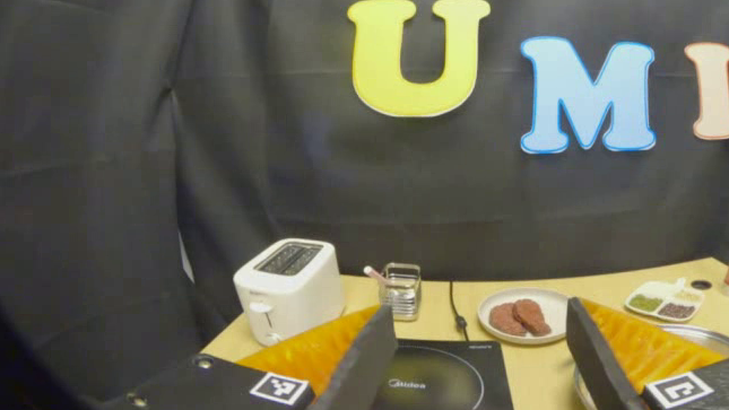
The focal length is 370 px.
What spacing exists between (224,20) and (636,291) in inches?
55.33

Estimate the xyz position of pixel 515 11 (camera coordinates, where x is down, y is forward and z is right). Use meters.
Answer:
(-0.554, 0.727, 0.360)

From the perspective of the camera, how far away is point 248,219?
3.382 feet

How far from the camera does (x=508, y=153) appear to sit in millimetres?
836

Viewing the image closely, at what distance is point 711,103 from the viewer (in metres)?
0.630

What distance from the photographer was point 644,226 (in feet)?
2.596

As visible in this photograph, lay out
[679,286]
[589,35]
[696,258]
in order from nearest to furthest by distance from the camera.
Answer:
[679,286]
[589,35]
[696,258]

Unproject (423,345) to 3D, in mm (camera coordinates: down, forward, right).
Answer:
(283, 592, 82)

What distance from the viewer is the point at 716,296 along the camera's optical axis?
55.0 cm

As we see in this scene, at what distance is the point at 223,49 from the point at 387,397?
3.360 ft

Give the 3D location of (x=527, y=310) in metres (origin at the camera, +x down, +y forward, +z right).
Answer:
(0.274, 0.698, 0.326)

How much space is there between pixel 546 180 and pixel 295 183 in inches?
26.22

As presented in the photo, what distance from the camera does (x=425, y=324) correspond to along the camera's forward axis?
740 mm

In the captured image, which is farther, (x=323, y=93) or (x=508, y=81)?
(x=323, y=93)

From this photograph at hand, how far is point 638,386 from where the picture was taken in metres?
0.072

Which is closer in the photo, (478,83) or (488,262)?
(478,83)

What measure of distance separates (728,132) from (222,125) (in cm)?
151.5

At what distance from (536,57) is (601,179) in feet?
1.349

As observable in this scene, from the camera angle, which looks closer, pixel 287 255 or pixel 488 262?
pixel 287 255

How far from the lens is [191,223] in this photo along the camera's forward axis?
3.493 feet

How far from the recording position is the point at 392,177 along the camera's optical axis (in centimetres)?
92.2

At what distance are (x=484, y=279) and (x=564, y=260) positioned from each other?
0.759 ft

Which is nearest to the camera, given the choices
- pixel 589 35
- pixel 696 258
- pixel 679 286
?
pixel 679 286
